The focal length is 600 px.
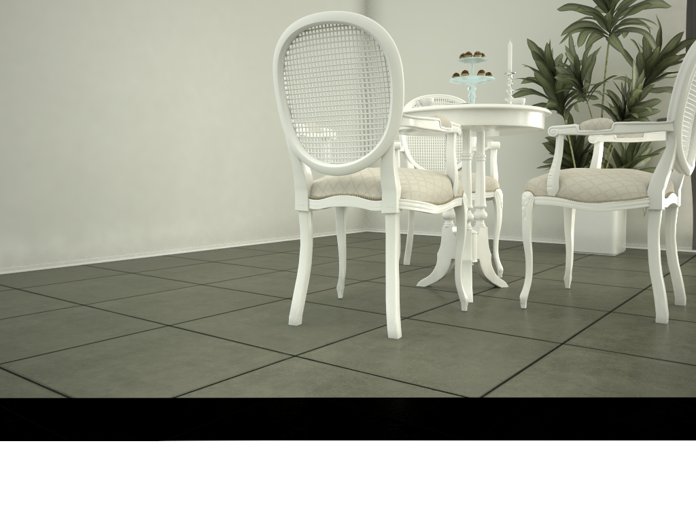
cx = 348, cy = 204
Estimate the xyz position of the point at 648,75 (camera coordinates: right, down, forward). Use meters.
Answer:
(2.05, -0.88, 4.10)

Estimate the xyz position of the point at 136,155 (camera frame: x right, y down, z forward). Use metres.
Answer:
(-1.42, -0.33, 4.03)

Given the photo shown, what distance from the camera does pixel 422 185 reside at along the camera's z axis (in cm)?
208

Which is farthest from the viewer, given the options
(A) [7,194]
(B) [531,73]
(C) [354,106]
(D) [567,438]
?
(C) [354,106]

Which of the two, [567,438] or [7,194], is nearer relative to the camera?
[567,438]

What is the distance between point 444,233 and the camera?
2849 millimetres

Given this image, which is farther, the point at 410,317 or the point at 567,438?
the point at 410,317

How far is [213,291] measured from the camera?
2825 mm

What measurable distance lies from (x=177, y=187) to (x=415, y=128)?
2.72 metres

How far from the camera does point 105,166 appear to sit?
385 cm

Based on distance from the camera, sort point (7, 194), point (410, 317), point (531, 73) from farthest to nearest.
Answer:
point (531, 73), point (7, 194), point (410, 317)

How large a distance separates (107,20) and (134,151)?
844mm

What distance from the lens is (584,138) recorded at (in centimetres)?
443

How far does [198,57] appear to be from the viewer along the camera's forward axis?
4411mm

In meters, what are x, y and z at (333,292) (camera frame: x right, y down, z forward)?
(-0.07, 0.41, 2.79)

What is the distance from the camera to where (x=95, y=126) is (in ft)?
12.4

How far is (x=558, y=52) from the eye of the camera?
4884mm

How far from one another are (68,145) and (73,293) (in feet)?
4.08

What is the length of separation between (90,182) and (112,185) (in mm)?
153

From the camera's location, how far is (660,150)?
13.9 feet

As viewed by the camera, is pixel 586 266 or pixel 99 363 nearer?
pixel 99 363

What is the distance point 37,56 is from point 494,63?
140 inches

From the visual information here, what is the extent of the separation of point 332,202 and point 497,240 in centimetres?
140
